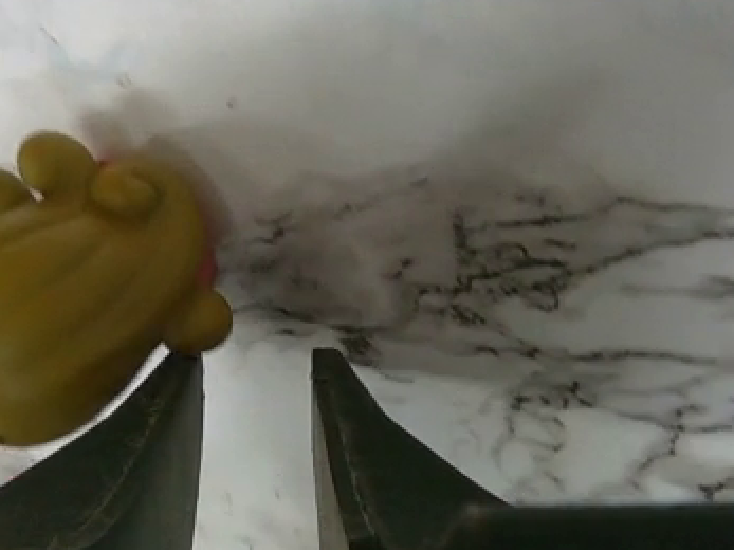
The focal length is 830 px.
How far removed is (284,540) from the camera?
0.661 feet

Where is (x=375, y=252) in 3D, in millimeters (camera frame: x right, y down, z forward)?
(1, -4, 138)

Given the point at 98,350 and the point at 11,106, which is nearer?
the point at 98,350

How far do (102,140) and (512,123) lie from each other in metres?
0.075

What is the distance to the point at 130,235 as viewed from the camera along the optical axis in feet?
0.409

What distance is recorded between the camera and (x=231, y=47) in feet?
0.410

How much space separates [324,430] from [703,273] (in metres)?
0.056

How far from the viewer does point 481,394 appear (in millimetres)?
148

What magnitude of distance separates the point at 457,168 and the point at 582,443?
0.179 feet

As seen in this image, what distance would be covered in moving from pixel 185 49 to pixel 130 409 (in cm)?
5.7

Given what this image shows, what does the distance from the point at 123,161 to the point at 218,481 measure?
95 mm

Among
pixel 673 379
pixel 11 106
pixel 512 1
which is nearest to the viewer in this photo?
pixel 512 1

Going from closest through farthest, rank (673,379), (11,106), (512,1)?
(512,1), (673,379), (11,106)

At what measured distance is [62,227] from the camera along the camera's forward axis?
0.120 m

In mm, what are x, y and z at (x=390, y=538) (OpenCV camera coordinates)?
(2, 22, 70)

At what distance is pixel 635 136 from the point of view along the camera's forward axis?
0.110 meters

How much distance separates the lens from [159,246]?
12.7 cm

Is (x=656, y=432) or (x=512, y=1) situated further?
(x=656, y=432)

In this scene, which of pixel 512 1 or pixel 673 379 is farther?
pixel 673 379

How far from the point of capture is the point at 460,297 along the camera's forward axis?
0.137 meters

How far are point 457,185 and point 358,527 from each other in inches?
2.49

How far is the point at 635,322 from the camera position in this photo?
127 millimetres

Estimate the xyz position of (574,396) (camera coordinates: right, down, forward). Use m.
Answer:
(0.034, 0.020, 0.140)
